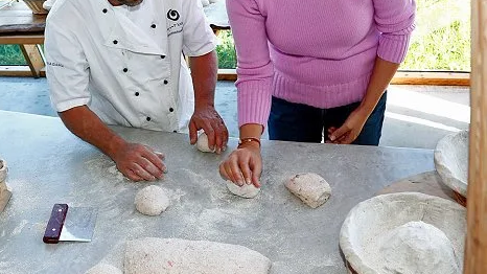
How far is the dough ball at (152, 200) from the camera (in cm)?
154.2
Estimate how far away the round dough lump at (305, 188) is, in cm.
149.1
